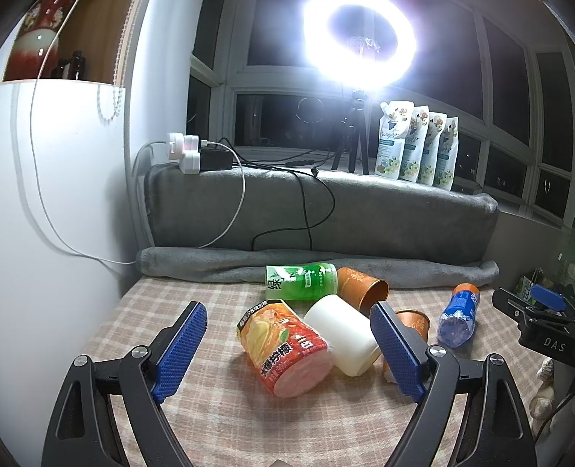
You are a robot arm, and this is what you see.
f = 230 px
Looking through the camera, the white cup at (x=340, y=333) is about 24.4 cm away.
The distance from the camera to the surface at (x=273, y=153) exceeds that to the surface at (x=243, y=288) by 72.2 cm.
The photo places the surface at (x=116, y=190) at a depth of 37.1 cm.
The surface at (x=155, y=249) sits 40.2 cm from the camera.
